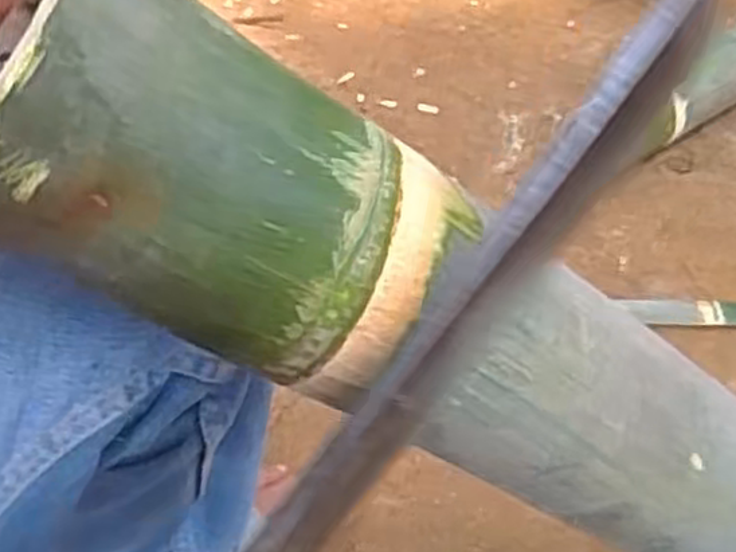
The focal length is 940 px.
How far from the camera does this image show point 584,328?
0.28 meters

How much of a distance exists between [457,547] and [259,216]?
1.668 feet

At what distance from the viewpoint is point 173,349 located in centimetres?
32.0

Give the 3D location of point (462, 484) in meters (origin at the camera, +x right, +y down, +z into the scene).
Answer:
(0.073, 0.160, 0.714)

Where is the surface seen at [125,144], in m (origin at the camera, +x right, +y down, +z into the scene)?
(-0.052, -0.029, 0.212)

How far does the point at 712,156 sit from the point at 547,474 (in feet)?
2.60

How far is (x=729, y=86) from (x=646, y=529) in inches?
31.62

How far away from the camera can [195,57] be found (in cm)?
22.1

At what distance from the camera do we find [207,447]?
1.239 feet

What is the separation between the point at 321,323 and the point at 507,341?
56 mm

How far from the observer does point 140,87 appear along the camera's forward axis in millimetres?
210

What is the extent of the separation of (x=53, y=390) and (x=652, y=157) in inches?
32.04

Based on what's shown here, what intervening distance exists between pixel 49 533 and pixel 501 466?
0.576 ft

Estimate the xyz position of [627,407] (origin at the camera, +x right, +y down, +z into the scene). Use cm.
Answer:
(8.4, 4.2, 29.4)

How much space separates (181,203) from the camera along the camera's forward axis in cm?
22.0

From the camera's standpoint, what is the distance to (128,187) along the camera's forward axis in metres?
0.21

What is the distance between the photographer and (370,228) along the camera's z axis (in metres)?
0.24

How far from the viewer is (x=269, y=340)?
245 millimetres
